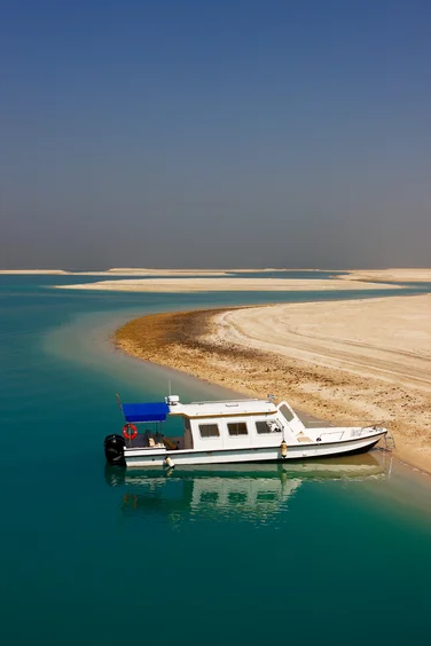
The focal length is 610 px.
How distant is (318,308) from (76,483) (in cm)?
5655

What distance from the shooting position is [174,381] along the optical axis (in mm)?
37597

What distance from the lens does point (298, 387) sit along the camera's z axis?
115ft

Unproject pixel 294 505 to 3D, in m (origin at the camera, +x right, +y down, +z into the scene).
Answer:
(2.68, 6.24, 20.88)

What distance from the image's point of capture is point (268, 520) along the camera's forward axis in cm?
1973

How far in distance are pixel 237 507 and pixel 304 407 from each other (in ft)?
37.9

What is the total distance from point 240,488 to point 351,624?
8835 millimetres

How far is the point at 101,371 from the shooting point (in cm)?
4144

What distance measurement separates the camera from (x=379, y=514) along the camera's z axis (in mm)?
19630

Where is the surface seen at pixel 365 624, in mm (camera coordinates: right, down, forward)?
(3458, 6986, 14156)

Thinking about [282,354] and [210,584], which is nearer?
[210,584]

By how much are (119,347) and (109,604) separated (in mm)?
37113

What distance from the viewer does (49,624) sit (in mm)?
13982

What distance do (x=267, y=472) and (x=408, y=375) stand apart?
15766 mm

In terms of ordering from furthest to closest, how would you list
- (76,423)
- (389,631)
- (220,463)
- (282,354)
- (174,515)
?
(282,354), (76,423), (220,463), (174,515), (389,631)

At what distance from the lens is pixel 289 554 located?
17.3 m

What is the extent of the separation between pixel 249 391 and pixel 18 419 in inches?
491

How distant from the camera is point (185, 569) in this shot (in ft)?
53.9

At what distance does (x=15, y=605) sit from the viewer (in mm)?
14688

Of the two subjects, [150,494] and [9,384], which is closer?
[150,494]

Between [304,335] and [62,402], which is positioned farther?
[304,335]

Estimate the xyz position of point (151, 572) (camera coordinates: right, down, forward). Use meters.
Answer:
(-1.70, 6.67, 16.34)

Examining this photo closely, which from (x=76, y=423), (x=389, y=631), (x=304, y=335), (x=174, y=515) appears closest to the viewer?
(x=389, y=631)
